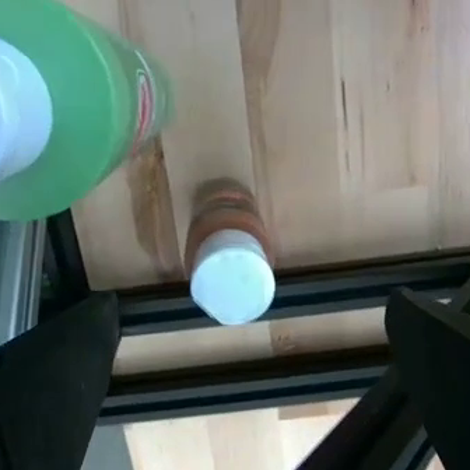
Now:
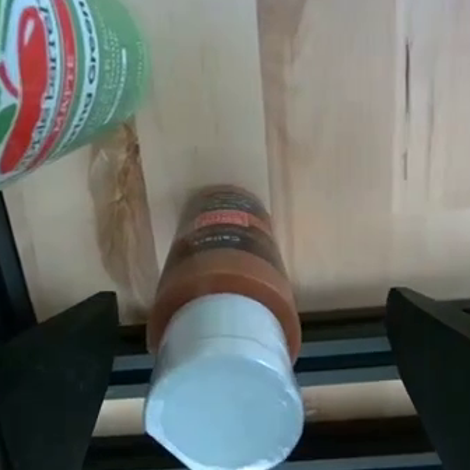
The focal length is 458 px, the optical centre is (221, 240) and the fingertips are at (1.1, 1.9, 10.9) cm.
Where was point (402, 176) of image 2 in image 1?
[345, 169]
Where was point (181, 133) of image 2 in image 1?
[193, 144]
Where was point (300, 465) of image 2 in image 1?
[284, 381]
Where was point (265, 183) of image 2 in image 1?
[251, 177]
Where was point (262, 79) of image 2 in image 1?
[246, 106]
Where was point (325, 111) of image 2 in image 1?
[290, 126]
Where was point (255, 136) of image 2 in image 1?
[243, 144]
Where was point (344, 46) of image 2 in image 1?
[300, 84]
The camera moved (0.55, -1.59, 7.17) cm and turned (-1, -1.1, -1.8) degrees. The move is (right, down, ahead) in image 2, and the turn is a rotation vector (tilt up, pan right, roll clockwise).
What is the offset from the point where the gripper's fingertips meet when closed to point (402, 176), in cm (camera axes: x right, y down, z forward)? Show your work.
In image 1: (345, 169)
Lens distortion: small
Without the rotation = (345, 169) rotated by (1, 1.1, 1.8) degrees = (357, 164)
Shift in x = 357 - 402 = -45 px
Pixels from centre = 357 - 221 = 136 px
Depth = (focal length * move right - pixels from centre * move ahead) / shift = (458 * 0.55 - 136 * 7.17) / (-45) = (251.9 - 975.12) / (-45) = -723.22 / (-45) = 16.1 cm
Right of the camera = (x - centre x) * depth / focal length = (402 - 221) * 16.1 / 458 = 6.4 cm
Down from the camera = (y - centre y) * depth / focal length = (176 - 240) * 16.1 / 458 = -2.2 cm
Offset = (right, down, depth) - fingertips = (6.4, -2.2, 16.1) - (1.1, 1.9, 10.9) = (5.3, -4.1, 5.2) cm
Between the fingers? no
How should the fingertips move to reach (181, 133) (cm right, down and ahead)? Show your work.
In image 1: (193, 144)
Lens distortion: small
Without the rotation = (193, 144) rotated by (1, 1.1, 1.8) degrees = (205, 135)
Shift in x = 205 - 181 = 24 px
Pixels from centre = 205 - 221 = -16 px
Depth = (focal length * move right - pixels from centre * move ahead) / shift = (458 * 0.55 - (-16) * 7.17) / 24 = (251.9 - (-114.72)) / 24 = 366.62 / 24 = 15.3 cm
Right of the camera = (x - centre x) * depth / focal length = (181 - 221) * 15.3 / 458 = -1.3 cm
Down from the camera = (y - centre y) * depth / focal length = (133 - 240) * 15.3 / 458 = -3.6 cm
Offset = (right, down, depth) - fingertips = (-1.3, -3.6, 15.3) - (1.1, 1.9, 10.9) = (-2.4, -5.5, 4.4) cm
Between the fingers? no
